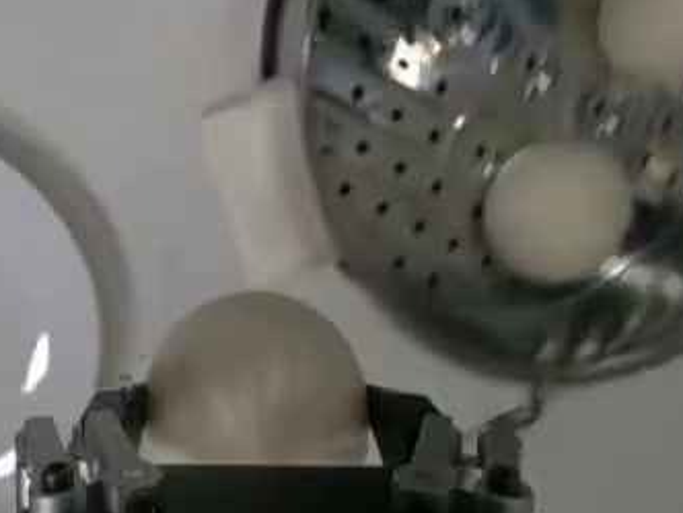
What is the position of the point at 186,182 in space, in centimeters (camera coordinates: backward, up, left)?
(-48.4, 5.4, 11.3)

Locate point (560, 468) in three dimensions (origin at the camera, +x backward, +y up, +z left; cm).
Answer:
(-68.5, -19.9, -20.1)

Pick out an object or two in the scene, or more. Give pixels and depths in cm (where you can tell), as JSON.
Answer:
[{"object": "steamer", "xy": [424, 169], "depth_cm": 37.8}, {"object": "steamed baozi", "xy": [254, 380]}]

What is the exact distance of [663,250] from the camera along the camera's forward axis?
424 millimetres

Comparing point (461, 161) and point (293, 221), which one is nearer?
point (293, 221)

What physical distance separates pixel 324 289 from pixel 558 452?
11.59 inches

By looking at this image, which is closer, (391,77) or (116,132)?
(391,77)

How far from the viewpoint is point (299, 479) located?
0.555 feet

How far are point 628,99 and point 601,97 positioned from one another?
1.7 cm

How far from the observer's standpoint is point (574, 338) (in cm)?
38.1

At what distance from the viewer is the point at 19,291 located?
455 mm

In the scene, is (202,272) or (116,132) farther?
(202,272)

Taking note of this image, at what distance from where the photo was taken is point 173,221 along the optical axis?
1.605ft

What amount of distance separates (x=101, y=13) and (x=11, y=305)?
21.3 cm

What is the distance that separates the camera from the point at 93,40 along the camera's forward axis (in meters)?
0.432

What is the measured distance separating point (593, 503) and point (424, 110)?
508mm

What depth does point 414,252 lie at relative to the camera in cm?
39.2

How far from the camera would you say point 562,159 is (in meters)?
0.372
